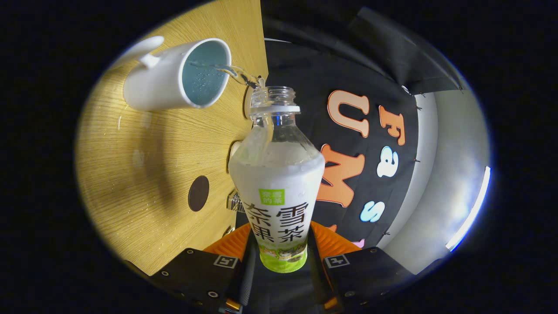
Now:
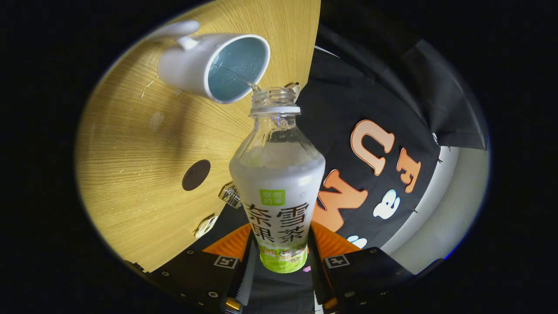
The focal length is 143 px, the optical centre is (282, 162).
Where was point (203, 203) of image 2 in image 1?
[216, 218]
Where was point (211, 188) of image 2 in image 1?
[217, 202]
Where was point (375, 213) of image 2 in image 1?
[379, 174]
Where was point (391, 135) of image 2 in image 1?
[364, 97]
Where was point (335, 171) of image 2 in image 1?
[326, 145]
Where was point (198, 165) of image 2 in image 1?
[196, 183]
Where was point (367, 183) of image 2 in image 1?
[360, 148]
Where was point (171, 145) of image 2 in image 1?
[165, 170]
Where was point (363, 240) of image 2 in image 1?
[380, 205]
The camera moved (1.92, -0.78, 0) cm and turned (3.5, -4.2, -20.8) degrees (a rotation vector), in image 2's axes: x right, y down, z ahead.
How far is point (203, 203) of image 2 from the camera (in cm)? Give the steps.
Same point in image 1: (216, 218)
Lens distortion: too large to triangulate
Depth by eye ≈ 54.1 cm
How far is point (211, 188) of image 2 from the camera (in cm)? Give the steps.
Same point in image 1: (217, 202)
Lens distortion: too large to triangulate
Depth by eye ≈ 54.2 cm
